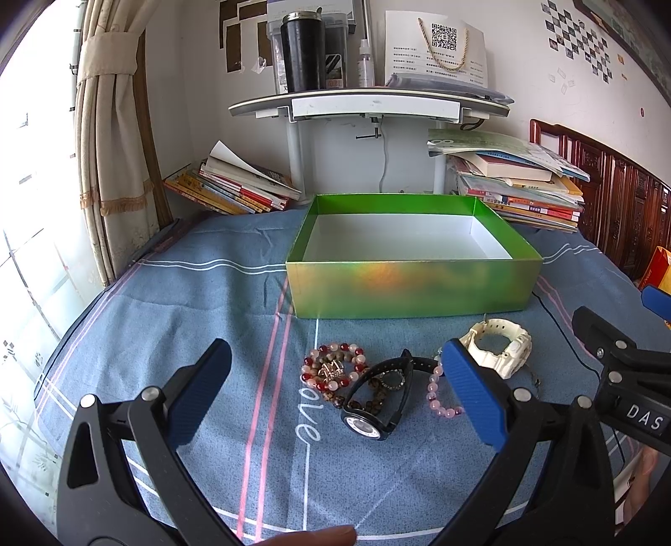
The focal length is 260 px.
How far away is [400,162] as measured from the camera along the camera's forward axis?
0.615 metres

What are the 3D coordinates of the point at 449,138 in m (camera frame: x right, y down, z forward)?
(0.208, -0.232, 0.396)

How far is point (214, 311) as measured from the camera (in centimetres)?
28.5

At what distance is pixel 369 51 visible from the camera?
370mm

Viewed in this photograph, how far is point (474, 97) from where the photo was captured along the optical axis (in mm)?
291

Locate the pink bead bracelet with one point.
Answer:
(438, 397)

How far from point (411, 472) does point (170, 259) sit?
0.478 m

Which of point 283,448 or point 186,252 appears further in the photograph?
point 186,252

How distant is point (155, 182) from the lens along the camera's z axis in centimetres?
44.1

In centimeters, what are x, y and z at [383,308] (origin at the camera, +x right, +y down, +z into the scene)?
(4.9, 4.2, 25.6)

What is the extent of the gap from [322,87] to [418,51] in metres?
0.234

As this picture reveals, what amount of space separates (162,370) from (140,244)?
0.345 meters

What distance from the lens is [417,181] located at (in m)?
0.639

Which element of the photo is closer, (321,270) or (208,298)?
(321,270)

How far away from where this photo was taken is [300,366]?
0.221 m

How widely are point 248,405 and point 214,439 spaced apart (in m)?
0.043

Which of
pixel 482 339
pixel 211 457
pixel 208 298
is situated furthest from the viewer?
pixel 208 298

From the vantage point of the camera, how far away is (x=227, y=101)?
52.9 cm
